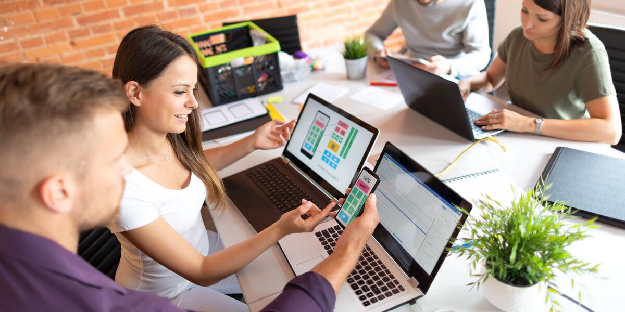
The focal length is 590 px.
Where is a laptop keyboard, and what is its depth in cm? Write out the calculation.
Pixel: (364, 271)
Edge pixels: (323, 230), (389, 296)
Size in the image = sqrt((389 - 323)^2 + (296 - 230)^2) = 93 px
Real size: about 20.2 cm
Distance from the camera = focal length * real size / size in the image = 590 * 20.2 / 93 = 128.2 cm
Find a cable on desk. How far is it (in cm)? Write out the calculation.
Pixel: (467, 149)
Edge pixels: (434, 174), (496, 139)
Size in the image = sqrt((496 - 434)^2 + (174 - 139)^2) = 71 px
Real size: about 20.6 cm
Distance from the camera = focal length * real size / size in the image = 590 * 20.6 / 71 = 171.2 cm
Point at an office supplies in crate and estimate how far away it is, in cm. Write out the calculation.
Pixel: (237, 62)
Edge pixels: (188, 38), (281, 80)
Size in the image = sqrt((281 - 188)^2 + (80 - 38)^2) = 102 px
Real size: about 37.9 cm
Distance from the camera = focal length * real size / size in the image = 590 * 37.9 / 102 = 219.2 cm
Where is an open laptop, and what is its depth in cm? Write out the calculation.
Pixel: (305, 165)
Edge pixels: (241, 212), (362, 121)
Size in the image = sqrt((362 - 241)^2 + (212 - 121)^2) = 151 px
Real size: about 40.6 cm
Distance from the camera = focal length * real size / size in the image = 590 * 40.6 / 151 = 158.6 cm
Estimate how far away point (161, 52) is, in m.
1.416
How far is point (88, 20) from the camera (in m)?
3.090
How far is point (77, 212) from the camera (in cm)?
100.2
